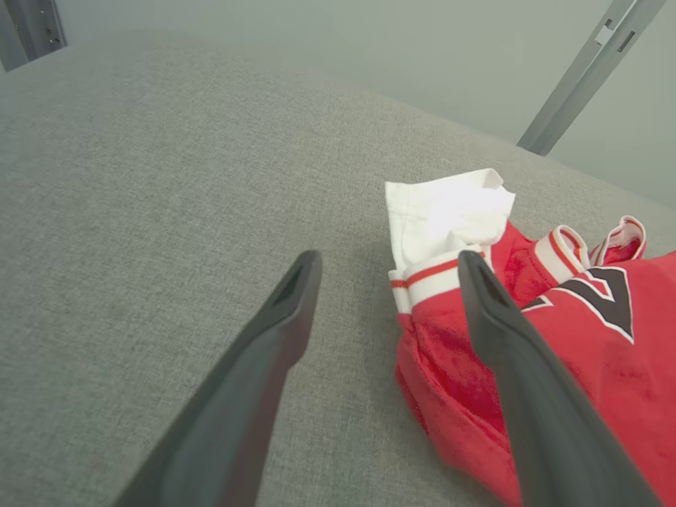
### Is the point at 394,324 less than 20 inches away from where the picture was taken? Answer yes or no.
Yes.

### What is the depth value of the point at 393,389? Round it.
7 inches or so.

### Range to the point at 289,313? Round it.
It's 3 inches away.

### Which is the more faraway one, the point at 519,274 or the point at 569,320?
That would be the point at 519,274.

### Are the camera and the point at 443,322 separated by more than 2.2 inches? Answer yes or no.
Yes.

### How far away does the point at 343,148 sit from the point where this was shot? Round it.
About 11 inches from the camera.

### dist the point at 443,322 to the point at 394,324? Round it.
My estimate is 2 inches.

### Quick check: how far is the point at 569,320 from the point at 343,148? Round it.
It's about 8 inches.

